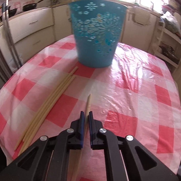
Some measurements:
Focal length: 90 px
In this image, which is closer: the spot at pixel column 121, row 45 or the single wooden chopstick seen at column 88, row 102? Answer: single wooden chopstick seen at column 88, row 102
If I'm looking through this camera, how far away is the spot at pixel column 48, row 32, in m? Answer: 1.024
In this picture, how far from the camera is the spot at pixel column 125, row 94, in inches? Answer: 6.3
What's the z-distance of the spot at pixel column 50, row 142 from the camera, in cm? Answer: 6.3
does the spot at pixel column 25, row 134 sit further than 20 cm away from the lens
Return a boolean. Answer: false
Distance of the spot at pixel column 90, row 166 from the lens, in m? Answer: 0.080
